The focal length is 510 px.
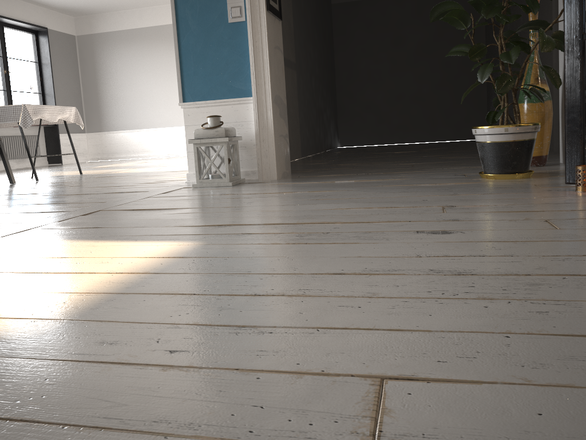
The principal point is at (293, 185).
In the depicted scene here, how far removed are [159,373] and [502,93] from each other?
248cm

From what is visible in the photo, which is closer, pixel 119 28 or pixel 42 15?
pixel 42 15

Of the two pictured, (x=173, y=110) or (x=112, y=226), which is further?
(x=173, y=110)

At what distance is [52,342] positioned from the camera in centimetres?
86

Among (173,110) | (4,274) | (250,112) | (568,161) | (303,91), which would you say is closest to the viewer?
(4,274)

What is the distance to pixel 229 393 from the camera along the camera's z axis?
2.13ft

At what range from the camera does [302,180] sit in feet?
11.4

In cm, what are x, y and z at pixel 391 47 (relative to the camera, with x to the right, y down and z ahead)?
(178, -247, 911)

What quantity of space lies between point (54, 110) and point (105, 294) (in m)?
5.00

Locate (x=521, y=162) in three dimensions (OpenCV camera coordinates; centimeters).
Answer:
(124, -12, 275)

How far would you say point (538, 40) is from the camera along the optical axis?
264cm

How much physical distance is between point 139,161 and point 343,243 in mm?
7775

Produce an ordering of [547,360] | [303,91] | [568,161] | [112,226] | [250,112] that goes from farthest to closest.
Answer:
[303,91] > [250,112] > [568,161] > [112,226] > [547,360]

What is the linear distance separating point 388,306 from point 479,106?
869 centimetres

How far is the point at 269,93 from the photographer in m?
3.55

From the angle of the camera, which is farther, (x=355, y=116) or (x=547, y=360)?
(x=355, y=116)

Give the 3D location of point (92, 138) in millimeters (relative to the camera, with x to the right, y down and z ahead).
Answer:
(-4258, -984, 10748)

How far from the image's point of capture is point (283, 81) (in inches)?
153

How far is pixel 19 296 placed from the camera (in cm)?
114

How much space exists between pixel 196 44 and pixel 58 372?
3216 millimetres

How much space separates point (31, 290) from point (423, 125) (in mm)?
8594

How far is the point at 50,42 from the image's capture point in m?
9.82

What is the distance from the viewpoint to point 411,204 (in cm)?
207
